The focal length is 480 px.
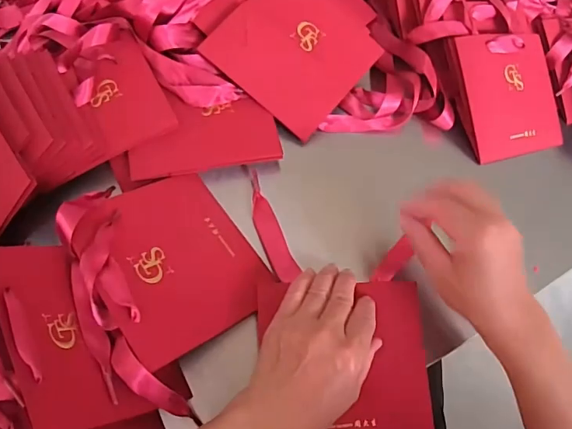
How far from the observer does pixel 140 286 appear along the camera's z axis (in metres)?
0.34

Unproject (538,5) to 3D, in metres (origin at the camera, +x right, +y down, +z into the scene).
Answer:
(0.326, -0.283, 0.525)

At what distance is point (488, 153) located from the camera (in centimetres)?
47.6

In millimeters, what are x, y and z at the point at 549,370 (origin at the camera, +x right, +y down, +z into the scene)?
(190, 110, 294)

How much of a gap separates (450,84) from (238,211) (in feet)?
0.90

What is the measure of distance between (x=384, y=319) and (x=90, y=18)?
41.6cm

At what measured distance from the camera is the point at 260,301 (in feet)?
1.22

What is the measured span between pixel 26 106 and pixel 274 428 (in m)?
0.33

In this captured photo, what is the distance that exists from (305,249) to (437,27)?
11.15 inches

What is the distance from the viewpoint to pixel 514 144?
19.04 inches

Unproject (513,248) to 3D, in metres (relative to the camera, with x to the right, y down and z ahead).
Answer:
(0.162, 0.023, 0.315)

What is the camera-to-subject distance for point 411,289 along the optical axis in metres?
0.39

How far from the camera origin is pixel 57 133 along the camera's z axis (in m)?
0.36

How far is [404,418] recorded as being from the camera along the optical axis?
13.72 inches

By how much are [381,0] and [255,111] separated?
0.746 feet

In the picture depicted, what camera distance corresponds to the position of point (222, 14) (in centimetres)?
45.1

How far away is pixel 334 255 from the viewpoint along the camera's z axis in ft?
1.52
